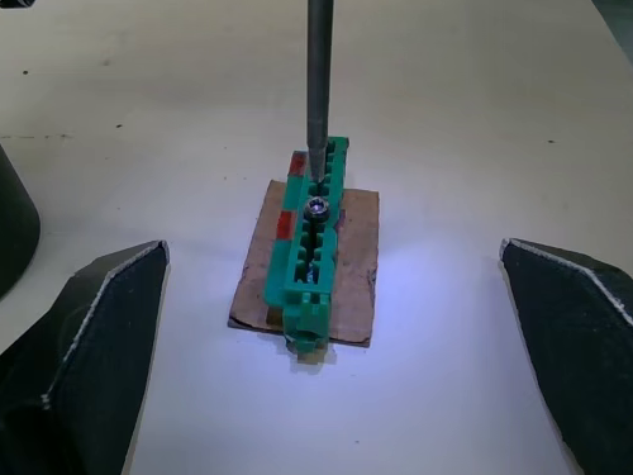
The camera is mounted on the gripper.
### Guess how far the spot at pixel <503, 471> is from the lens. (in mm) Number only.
85

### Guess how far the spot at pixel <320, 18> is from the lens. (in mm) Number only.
72

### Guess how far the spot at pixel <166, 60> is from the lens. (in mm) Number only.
165

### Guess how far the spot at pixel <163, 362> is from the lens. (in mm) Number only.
96

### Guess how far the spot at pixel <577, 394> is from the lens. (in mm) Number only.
76

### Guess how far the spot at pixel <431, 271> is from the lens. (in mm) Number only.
112

